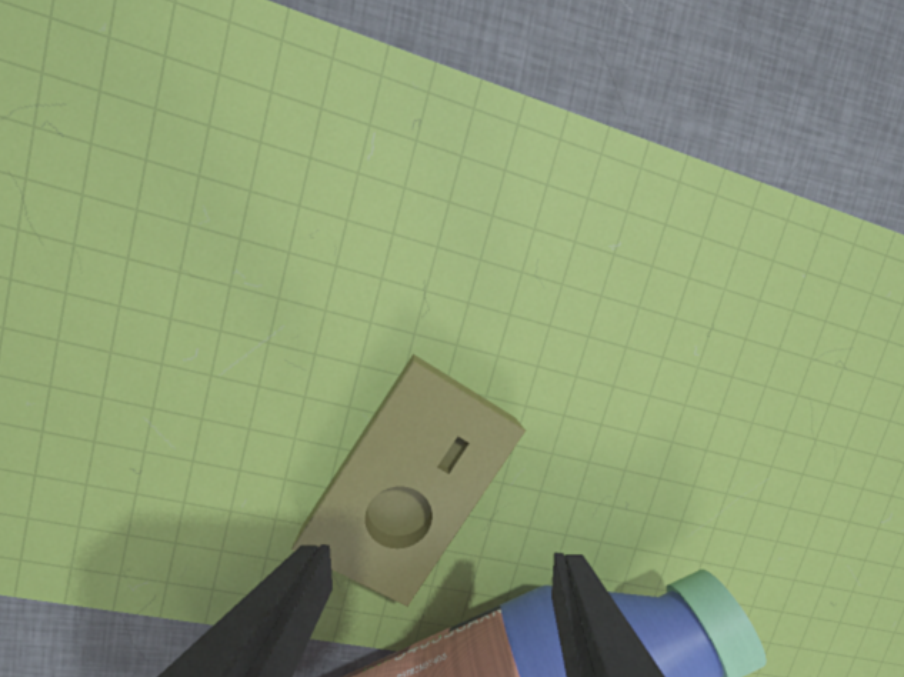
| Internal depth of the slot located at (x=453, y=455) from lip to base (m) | 0.005 m |
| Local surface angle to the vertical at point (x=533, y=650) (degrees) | 18° |
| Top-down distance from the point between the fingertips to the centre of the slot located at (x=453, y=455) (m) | 0.017 m |
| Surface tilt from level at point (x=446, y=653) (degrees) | 86° |
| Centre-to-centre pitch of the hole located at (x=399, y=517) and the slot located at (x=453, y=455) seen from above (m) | 0.027 m |
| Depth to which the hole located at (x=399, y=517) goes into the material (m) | 0.008 m |
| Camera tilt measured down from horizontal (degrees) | 82° |
